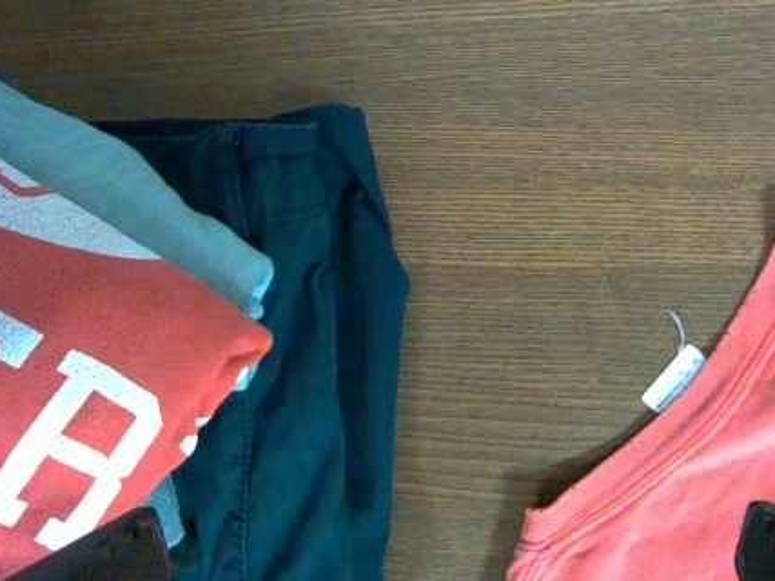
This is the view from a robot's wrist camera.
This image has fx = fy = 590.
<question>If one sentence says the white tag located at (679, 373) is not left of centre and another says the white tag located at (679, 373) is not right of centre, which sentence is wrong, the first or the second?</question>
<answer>the second</answer>
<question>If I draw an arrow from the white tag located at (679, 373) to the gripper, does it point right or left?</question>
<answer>left</answer>
